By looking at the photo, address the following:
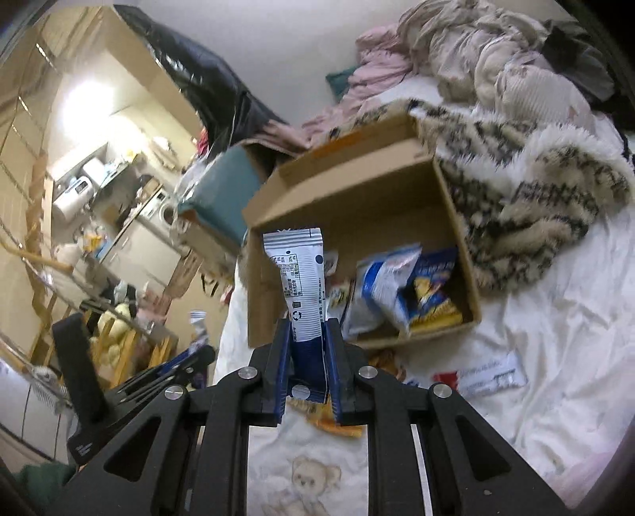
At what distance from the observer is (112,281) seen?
6.256ft

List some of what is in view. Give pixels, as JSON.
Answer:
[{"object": "quilt", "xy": [556, 337]}]

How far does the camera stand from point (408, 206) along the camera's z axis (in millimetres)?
319

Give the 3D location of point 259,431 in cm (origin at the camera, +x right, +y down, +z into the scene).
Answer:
(-7.4, 25.4, 30.4)

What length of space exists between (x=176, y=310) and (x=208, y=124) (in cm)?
169.4

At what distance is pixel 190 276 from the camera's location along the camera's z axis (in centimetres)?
225.2

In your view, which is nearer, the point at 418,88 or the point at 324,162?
the point at 324,162

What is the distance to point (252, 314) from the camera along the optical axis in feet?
1.08

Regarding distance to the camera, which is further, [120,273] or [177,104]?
[120,273]

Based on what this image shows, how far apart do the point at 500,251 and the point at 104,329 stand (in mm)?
2187

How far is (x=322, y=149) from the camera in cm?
43.2

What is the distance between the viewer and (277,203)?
0.41 m

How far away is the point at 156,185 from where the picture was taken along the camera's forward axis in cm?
261.9

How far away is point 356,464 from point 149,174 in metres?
3.46

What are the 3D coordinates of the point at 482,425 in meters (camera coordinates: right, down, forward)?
(0.049, 0.045, 0.044)

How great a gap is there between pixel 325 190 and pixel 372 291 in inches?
5.73

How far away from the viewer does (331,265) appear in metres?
0.38

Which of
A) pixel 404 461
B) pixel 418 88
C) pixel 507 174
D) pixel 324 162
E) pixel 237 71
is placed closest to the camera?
pixel 404 461
